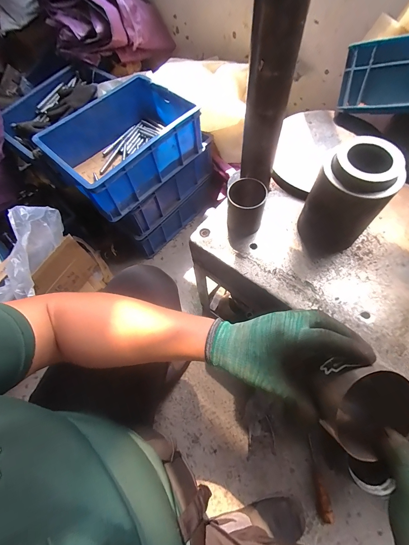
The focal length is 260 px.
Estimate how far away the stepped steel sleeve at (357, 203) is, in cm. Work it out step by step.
Edge pixels: (393, 144), (304, 246)
Physical size ≈ 22.5 cm
Size in pixels = √((393 - 304)² + (246 - 144)²) = 135 px
Distance from the camera = focal length × physical size / size in pixels = 260 × 22.5 / 135 = 43.3 cm
